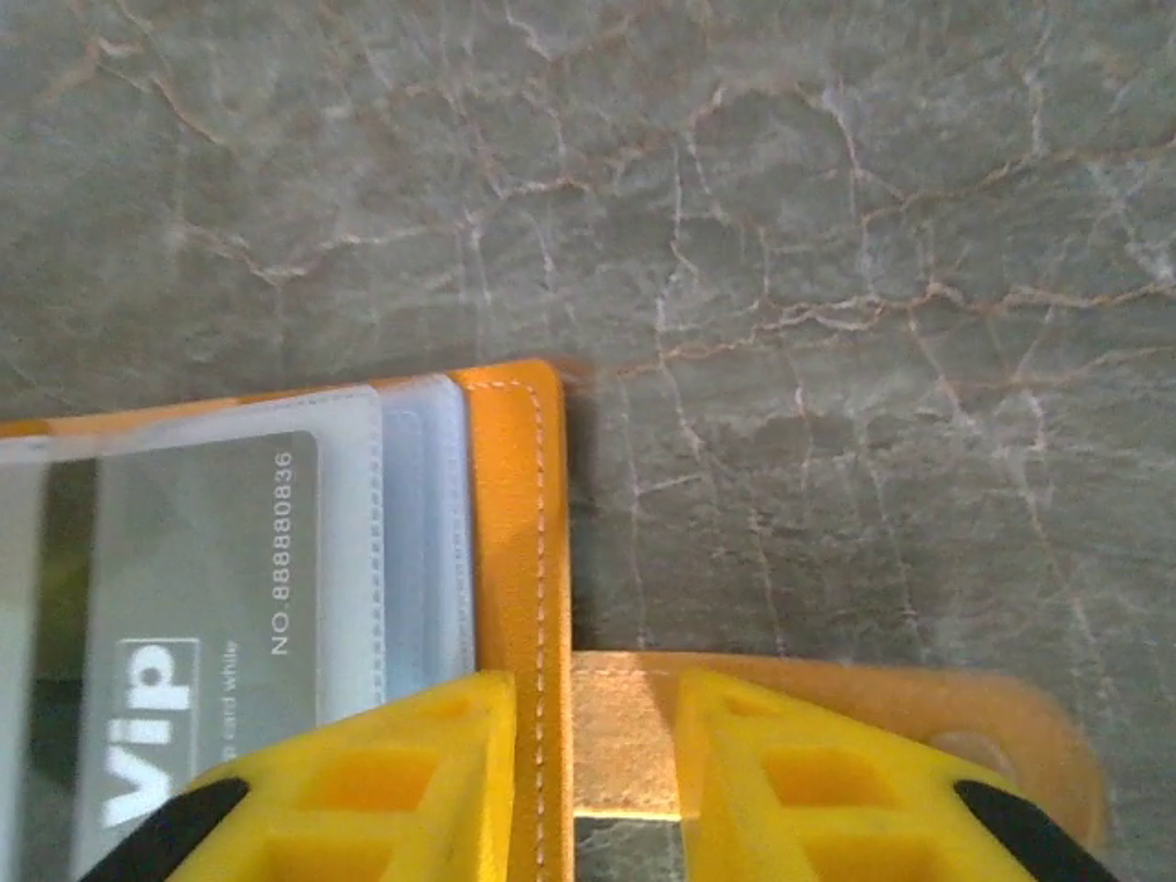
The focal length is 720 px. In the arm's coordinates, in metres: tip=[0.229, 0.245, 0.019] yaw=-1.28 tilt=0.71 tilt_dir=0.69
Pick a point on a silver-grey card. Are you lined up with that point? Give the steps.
Silver-grey card: at (203, 633)
Going straight down, the gripper lands at: (610, 698)
Offset right in the picture ~ -0.054 m
Offset up in the picture ~ 0.009 m
Picture right, in the arm's axes = (cos(yaw), sin(yaw)) = (cos(-1.28), sin(-1.28)) = (0.287, -0.958)
Picture up, in the arm's axes = (-sin(yaw), cos(yaw)) = (0.958, 0.287)
Move = offset right * picture right + offset up * picture up = -0.054 * (0.287, -0.958) + 0.009 * (0.958, 0.287) = (-0.007, 0.054) m
Goal = tip + move = (0.229, 0.245) + (-0.007, 0.054) = (0.222, 0.299) m
Length of the move = sqrt((-0.007)**2 + 0.054**2) = 0.054 m
Lined up (within 0.02 m)? 0.054 >= 0.02, so no
